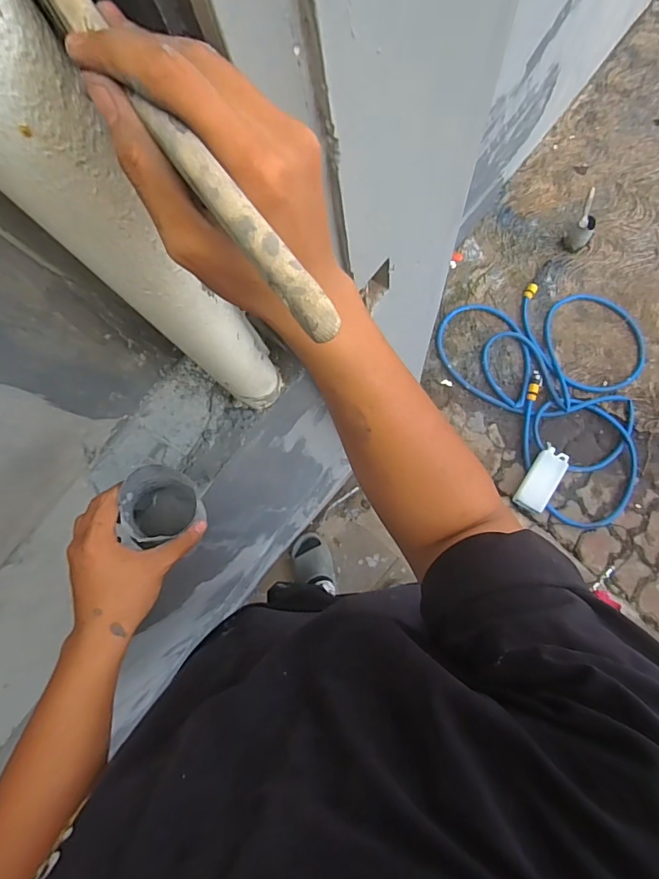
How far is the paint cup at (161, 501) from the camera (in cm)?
47.3
